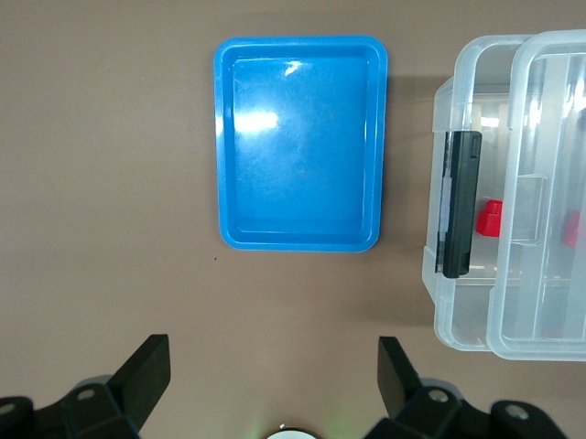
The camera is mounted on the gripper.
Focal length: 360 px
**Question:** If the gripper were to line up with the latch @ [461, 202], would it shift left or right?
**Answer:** Right.

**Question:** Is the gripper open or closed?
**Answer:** The gripper is open.

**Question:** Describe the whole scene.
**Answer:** A shallow blue tray lies on a plain tan surface, with a clear plastic container to its right. The container has a black latch, and red items show through its clear plastic. Black gripper parts reach in from the bottom corners, with a round white object partly visible between them.

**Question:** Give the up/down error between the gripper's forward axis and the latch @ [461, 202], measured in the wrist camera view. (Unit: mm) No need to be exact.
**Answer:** Up 64 mm.

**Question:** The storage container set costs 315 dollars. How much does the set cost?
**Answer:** 315 dollars

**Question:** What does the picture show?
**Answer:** It shows a robot gripper's view of a blue tray and a clear plastic container on a tan surface.

